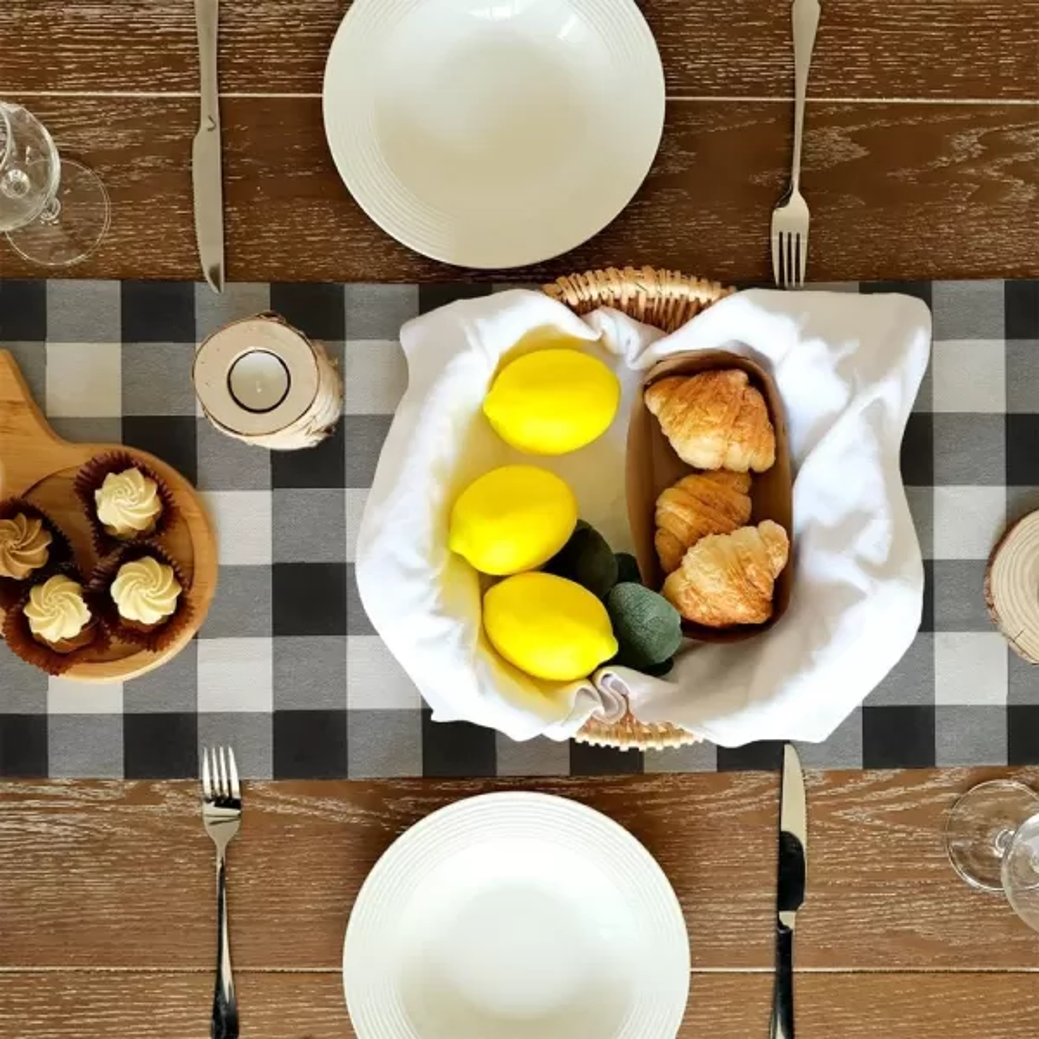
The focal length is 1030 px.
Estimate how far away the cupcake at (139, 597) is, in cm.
75.2
